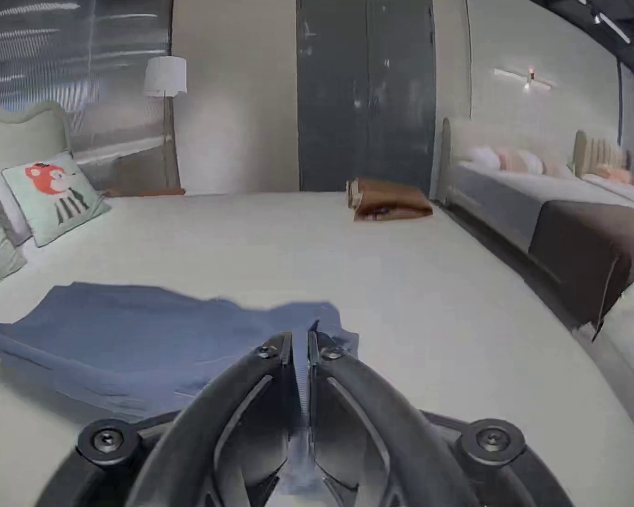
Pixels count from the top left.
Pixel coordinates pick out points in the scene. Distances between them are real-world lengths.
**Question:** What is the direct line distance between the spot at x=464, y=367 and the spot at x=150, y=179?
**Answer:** Approximately 2.624 m.

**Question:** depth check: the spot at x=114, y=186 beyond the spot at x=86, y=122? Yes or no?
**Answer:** Yes

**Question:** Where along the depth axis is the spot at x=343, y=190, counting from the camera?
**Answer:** It's roughly 2.737 m from the lens.

